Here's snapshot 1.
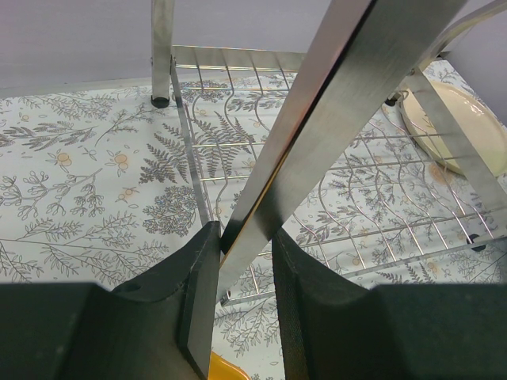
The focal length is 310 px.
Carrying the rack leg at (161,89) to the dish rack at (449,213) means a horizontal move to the right in the frame.
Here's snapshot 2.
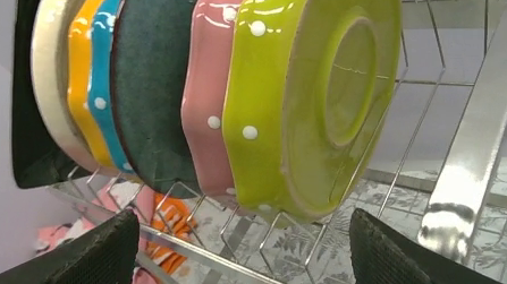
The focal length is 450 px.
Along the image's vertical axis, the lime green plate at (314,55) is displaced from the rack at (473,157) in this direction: up.
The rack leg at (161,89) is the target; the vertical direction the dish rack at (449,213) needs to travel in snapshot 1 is up.
